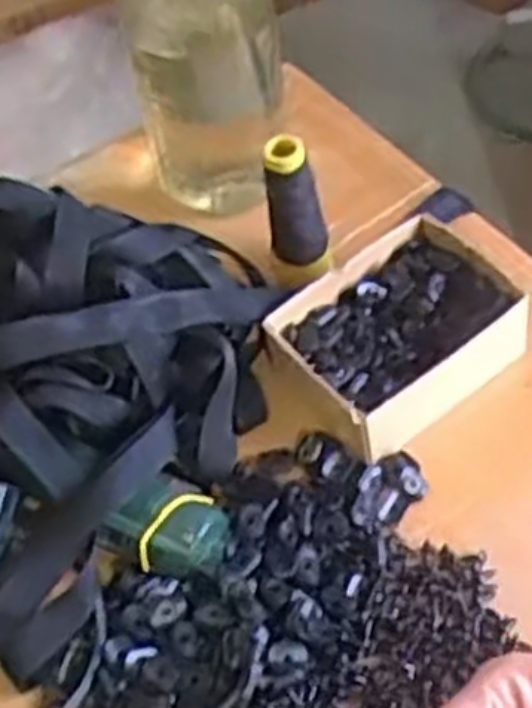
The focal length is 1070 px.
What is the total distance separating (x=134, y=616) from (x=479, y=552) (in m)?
0.18

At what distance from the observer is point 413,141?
2054 mm

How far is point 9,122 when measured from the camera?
73.48 inches

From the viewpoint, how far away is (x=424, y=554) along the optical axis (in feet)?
1.86

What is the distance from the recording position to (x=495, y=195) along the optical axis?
208.0 cm

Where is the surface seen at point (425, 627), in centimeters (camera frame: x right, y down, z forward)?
(8.1, 13.9, 54.1)

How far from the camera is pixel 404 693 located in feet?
1.71

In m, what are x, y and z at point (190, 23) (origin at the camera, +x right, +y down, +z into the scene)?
(-0.045, -0.200, 0.645)

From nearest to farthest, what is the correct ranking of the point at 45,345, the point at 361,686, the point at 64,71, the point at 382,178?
the point at 361,686 → the point at 45,345 → the point at 382,178 → the point at 64,71

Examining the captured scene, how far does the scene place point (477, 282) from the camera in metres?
0.62

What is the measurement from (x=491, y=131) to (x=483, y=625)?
1604 millimetres

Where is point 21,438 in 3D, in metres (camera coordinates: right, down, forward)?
(-0.126, 0.044, 0.561)

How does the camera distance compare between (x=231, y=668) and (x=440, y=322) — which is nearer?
(x=231, y=668)

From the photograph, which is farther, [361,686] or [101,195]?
[101,195]

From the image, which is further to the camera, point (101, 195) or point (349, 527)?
point (101, 195)

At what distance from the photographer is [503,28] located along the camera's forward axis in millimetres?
2117

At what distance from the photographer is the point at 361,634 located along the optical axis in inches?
21.29

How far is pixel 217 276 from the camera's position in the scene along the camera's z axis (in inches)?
24.05

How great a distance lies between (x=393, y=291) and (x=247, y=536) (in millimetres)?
174

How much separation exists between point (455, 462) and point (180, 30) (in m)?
0.30

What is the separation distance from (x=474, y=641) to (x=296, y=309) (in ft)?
0.71

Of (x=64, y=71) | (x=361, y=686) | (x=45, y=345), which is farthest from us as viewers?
(x=64, y=71)

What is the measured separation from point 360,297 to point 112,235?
0.15m
